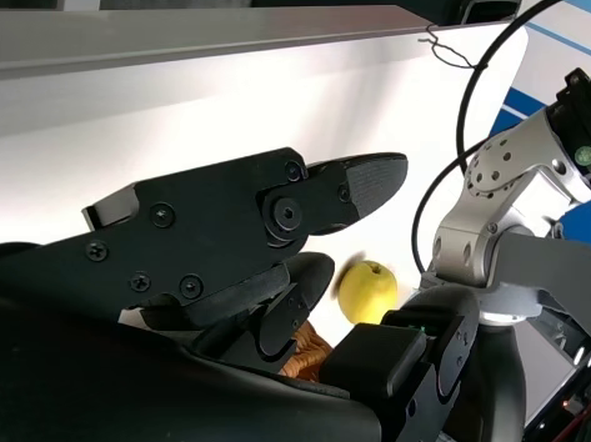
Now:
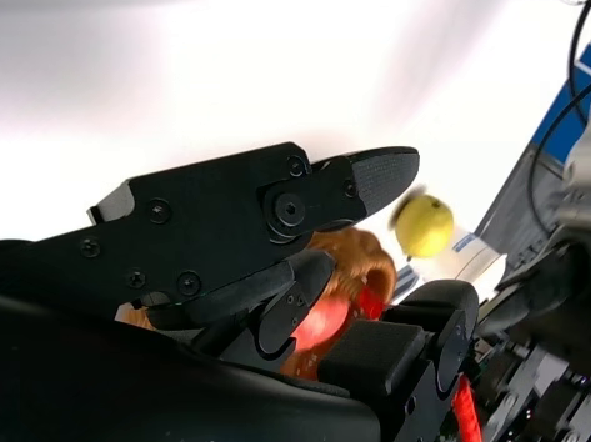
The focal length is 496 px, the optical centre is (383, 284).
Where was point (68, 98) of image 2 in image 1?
out of view
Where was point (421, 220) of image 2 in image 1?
[363, 287]
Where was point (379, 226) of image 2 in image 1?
hidden
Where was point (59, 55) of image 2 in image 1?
out of view
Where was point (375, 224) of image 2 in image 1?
hidden
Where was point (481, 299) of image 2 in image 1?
hidden
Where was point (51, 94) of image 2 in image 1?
out of view
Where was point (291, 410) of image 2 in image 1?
on the gripper
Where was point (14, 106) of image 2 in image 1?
out of view
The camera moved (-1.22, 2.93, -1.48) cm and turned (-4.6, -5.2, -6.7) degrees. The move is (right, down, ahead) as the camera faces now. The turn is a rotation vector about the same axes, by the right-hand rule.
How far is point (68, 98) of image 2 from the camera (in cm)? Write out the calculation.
In image 1: out of view, so can't triangulate
Depth ~ 18.1 cm
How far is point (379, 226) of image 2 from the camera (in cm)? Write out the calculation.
In image 1: hidden, so can't triangulate
Depth ~ 50.2 cm
